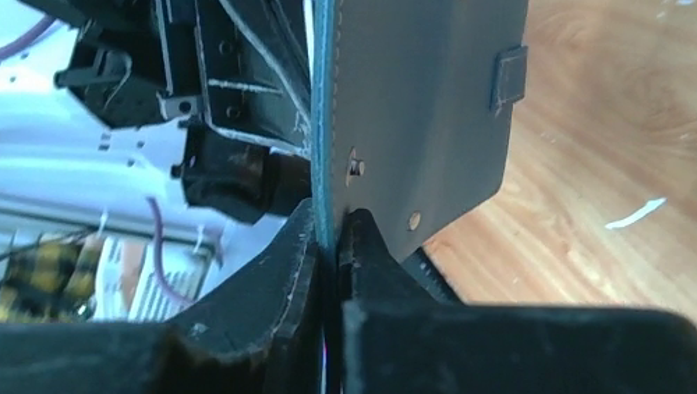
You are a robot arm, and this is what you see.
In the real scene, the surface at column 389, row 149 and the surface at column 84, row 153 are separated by 431mm, point to point.
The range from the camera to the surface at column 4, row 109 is 417mm.
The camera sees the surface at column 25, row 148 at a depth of 499mm.
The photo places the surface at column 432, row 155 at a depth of 172mm.
